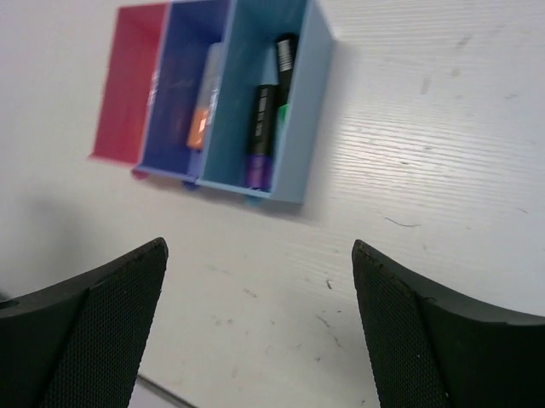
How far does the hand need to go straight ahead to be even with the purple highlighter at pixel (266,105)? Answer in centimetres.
20.8 centimetres
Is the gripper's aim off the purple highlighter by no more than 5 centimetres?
No
